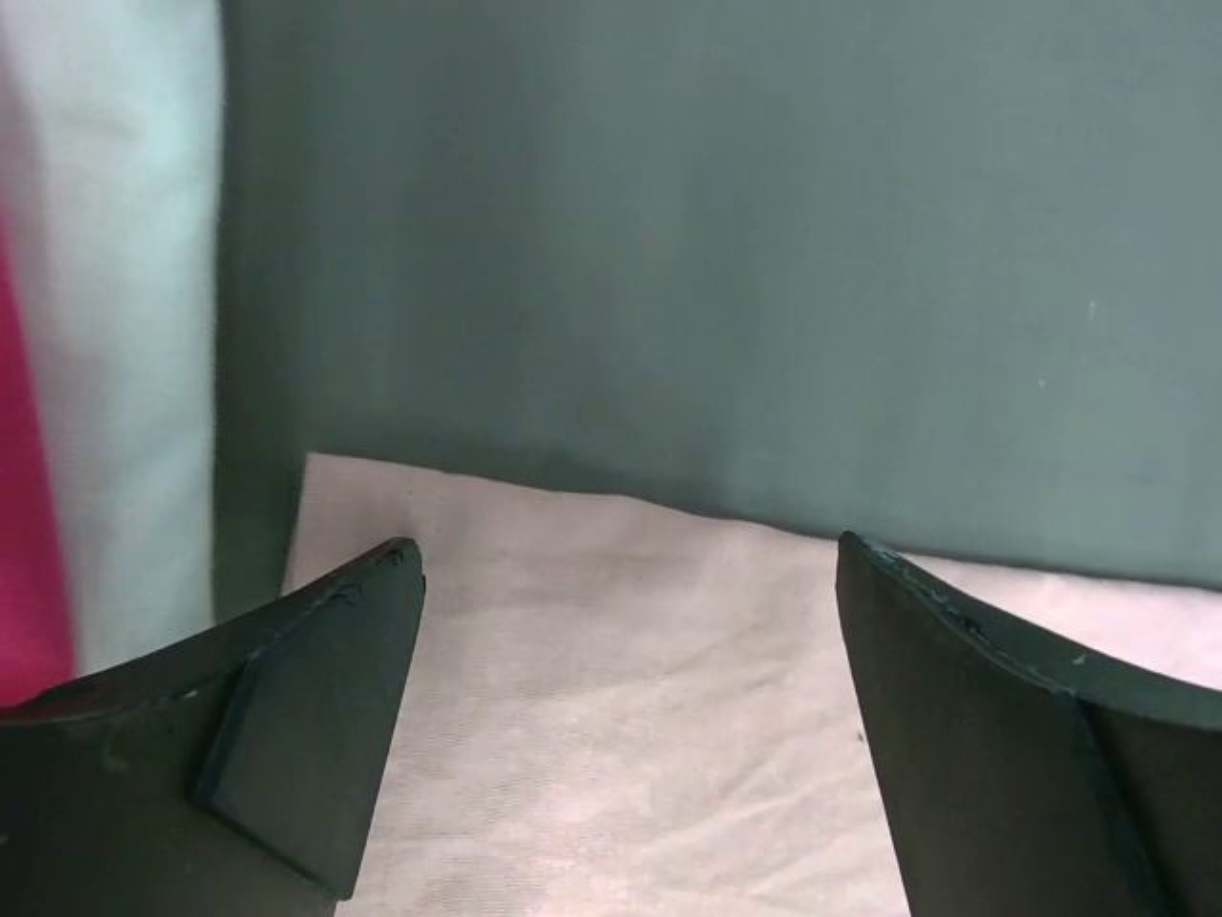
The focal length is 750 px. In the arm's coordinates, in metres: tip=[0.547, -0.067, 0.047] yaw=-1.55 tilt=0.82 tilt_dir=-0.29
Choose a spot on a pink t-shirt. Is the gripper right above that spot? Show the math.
Pink t-shirt: at (611, 707)
Spot straight below the gripper: (600, 537)
Gap right in the picture ≈ 0.004 m
Gap up in the picture ≈ -0.042 m
Picture right, in the arm's axes = (cos(yaw), sin(yaw)) = (cos(-1.55), sin(-1.55)) = (0.021, -1.000)
Picture up, in the arm's axes = (-sin(yaw), cos(yaw)) = (1.000, 0.021)
Move = gap right · picture right + gap up · picture up = 0.004 · (0.021, -1.000) + (-0.042) · (1.000, 0.021) = (-0.042, -0.005) m
New position = tip + move = (0.547, -0.067) + (-0.042, -0.005) = (0.505, -0.072) m
Length of the move = √((-0.042)² + (-0.005)²) = 0.042 m
Lined up (within 0.02 m)? 0.042 ≥ 0.02, so no
